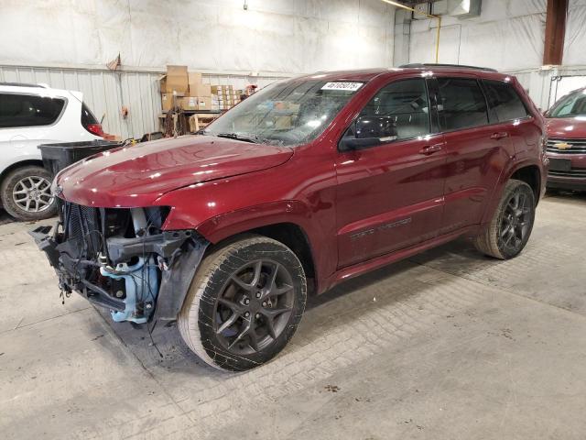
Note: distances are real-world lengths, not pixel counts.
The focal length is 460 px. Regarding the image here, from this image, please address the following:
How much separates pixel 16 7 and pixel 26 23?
289mm

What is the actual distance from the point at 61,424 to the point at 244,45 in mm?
10826

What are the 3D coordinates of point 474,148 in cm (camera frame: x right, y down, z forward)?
(137, -54, 344)

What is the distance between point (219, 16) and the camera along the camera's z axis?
11.0 meters

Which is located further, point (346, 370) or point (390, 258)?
point (390, 258)

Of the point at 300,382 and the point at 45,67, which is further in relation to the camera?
the point at 45,67

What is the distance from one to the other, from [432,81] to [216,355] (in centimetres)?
240

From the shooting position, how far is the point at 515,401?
224 centimetres

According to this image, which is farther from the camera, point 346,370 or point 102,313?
point 102,313

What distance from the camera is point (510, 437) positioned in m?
2.00

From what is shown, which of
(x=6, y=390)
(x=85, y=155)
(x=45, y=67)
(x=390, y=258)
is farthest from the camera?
(x=45, y=67)

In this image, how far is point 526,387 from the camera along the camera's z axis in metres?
2.36

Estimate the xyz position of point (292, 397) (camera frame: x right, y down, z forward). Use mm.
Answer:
(-2, 900, 2314)

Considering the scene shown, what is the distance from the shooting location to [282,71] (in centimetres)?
1231

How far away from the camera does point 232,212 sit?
7.24 ft

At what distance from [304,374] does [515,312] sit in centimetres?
165

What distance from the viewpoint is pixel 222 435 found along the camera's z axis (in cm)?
206

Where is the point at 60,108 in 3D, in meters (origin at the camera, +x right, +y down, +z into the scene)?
(-3.12, -1.49, 6.12)

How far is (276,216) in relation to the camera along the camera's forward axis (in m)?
2.39

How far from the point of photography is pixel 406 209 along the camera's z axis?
3.07 metres

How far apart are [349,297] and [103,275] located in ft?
6.01

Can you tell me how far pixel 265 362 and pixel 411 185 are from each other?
149cm

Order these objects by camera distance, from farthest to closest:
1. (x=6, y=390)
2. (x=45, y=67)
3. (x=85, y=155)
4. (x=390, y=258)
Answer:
(x=45, y=67) → (x=85, y=155) → (x=390, y=258) → (x=6, y=390)
